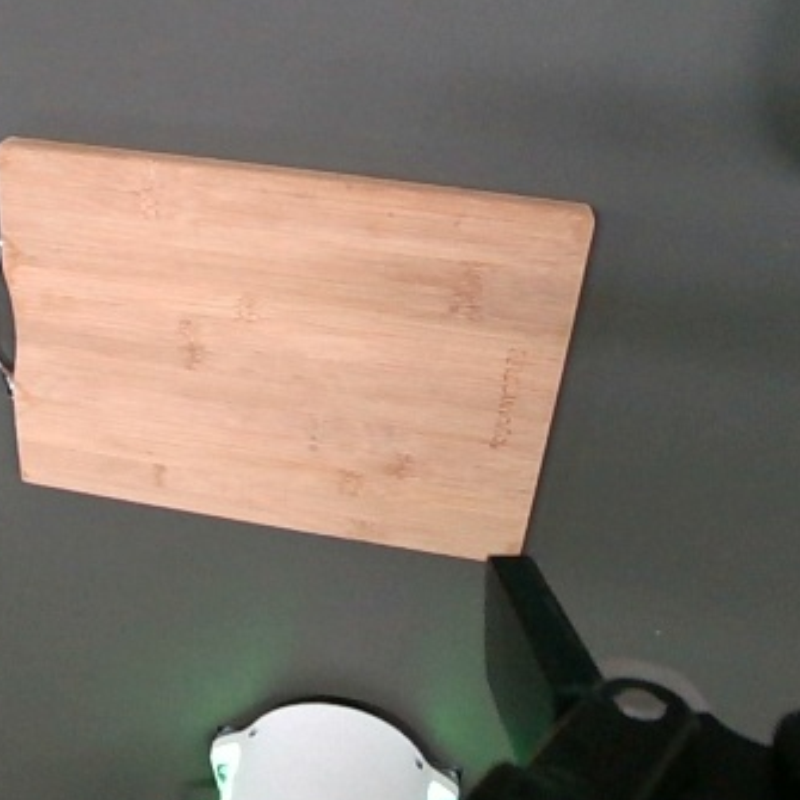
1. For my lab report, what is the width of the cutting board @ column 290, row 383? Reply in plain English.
The span of the cutting board @ column 290, row 383 from edge to edge is 33 centimetres.
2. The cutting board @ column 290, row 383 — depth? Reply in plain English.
Along the camera's viewing axis, the cutting board @ column 290, row 383 is 55 centimetres out.
